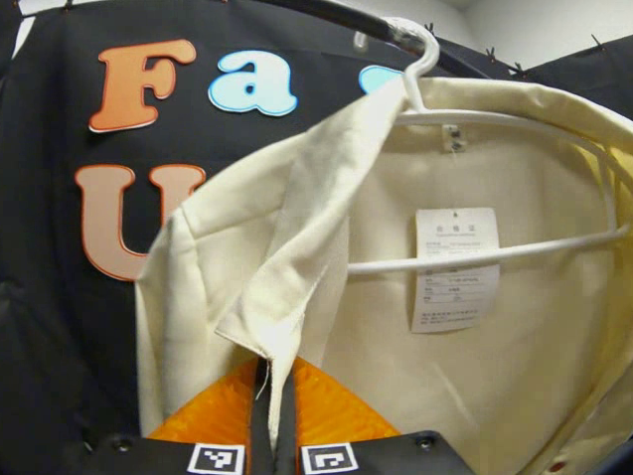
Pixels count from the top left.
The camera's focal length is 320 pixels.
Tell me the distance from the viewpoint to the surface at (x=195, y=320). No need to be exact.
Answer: Around 0.18 meters.
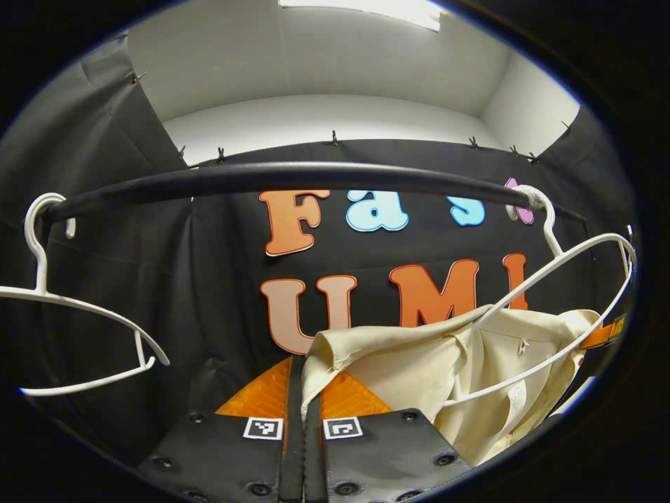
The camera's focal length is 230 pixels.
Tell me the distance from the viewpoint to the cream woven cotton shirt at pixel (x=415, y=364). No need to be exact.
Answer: Around 0.17 meters.
